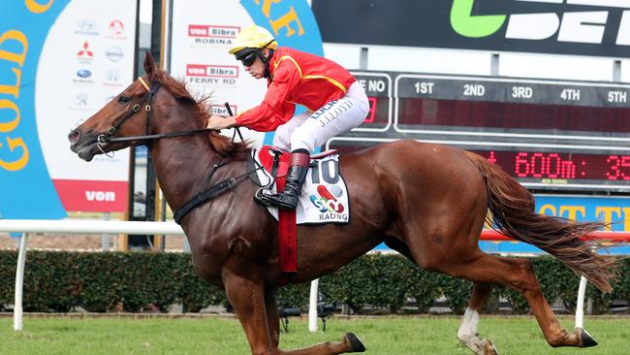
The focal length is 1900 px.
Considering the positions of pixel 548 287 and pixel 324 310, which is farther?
pixel 548 287

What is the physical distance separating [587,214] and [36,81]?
5.57 m

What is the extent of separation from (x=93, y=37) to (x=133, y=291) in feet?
10.1

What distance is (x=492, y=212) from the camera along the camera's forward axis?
9406 mm

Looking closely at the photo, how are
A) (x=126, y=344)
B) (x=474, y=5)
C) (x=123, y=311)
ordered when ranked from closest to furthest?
(x=126, y=344) < (x=123, y=311) < (x=474, y=5)

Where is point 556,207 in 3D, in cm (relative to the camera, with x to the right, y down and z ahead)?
(238, 29, 1872)

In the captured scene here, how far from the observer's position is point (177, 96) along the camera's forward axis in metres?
9.29

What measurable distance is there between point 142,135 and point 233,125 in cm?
60

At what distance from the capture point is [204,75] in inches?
715

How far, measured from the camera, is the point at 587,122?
61.7 ft

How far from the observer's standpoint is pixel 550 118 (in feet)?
61.3

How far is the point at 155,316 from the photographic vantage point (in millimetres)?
15609

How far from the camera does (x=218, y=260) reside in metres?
8.66

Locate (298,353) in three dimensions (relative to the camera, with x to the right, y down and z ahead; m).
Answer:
(-0.08, 0.82, 8.89)

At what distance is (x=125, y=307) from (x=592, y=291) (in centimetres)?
417

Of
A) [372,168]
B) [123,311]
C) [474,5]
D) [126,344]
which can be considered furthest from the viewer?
[474,5]

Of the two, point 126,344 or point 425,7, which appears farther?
point 425,7

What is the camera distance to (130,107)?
9.20m

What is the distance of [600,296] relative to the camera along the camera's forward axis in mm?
17172

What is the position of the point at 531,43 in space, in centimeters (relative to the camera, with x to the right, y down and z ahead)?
(225, -139, 1970)

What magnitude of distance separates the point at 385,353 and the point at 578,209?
27.0 ft

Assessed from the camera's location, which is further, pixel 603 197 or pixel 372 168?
pixel 603 197

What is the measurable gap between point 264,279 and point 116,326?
5.16m
